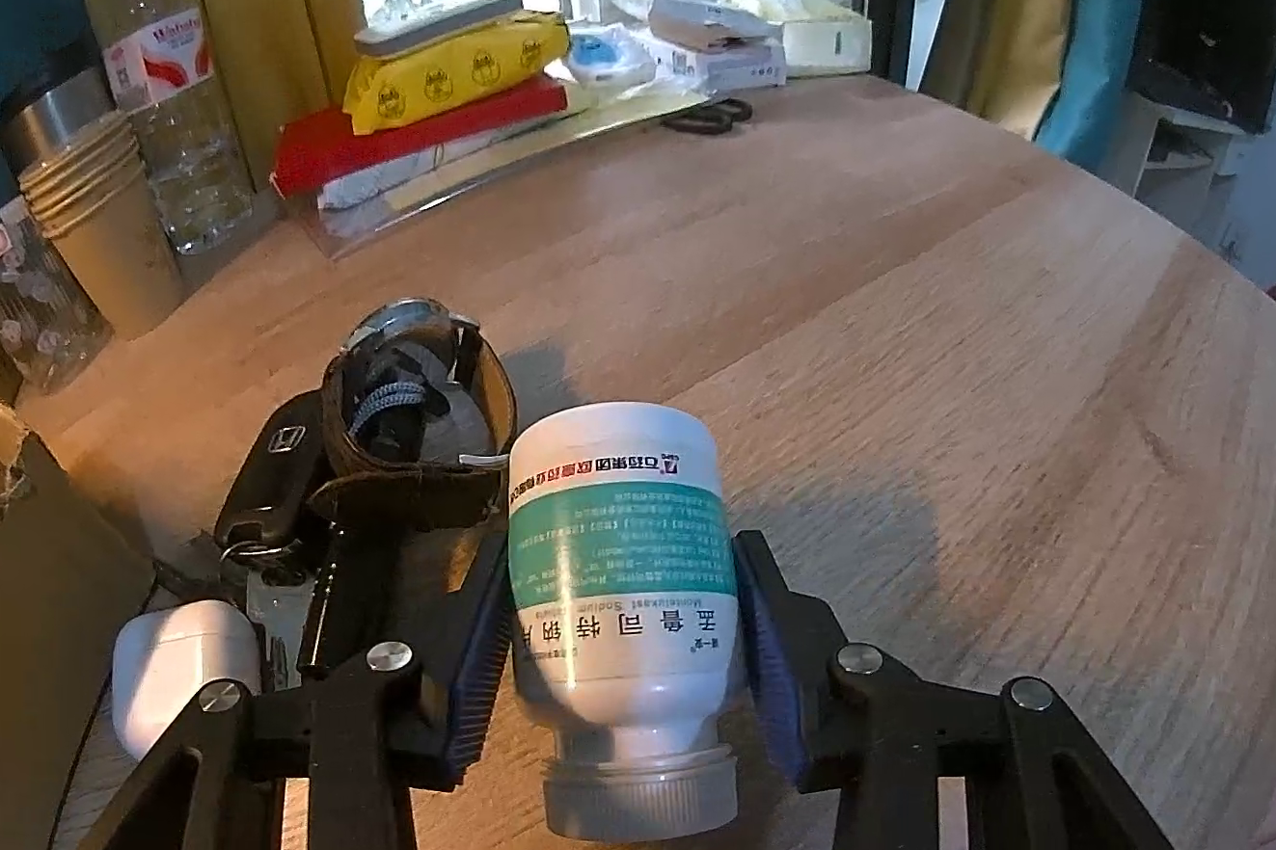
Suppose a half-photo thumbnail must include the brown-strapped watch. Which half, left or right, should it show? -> left
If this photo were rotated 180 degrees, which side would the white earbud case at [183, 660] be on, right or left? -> right
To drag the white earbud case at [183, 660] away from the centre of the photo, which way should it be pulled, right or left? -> left
